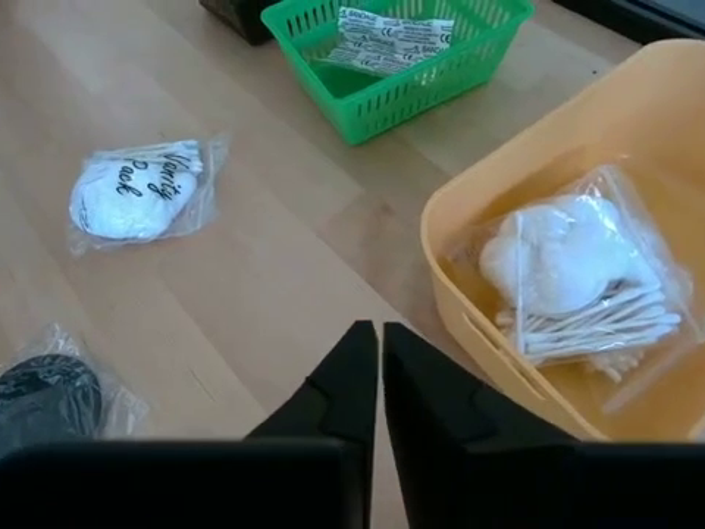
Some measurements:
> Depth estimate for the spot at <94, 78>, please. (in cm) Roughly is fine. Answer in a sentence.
The spot at <94, 78> sits 40 cm from the camera.
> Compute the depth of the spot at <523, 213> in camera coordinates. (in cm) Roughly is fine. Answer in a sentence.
In this image, the depth of the spot at <523, 213> is roughly 25 cm.
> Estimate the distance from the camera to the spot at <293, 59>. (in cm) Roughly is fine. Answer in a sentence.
The spot at <293, 59> is at a depth of 31 cm.
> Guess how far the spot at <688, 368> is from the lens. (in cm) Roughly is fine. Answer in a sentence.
The spot at <688, 368> is at a depth of 24 cm.
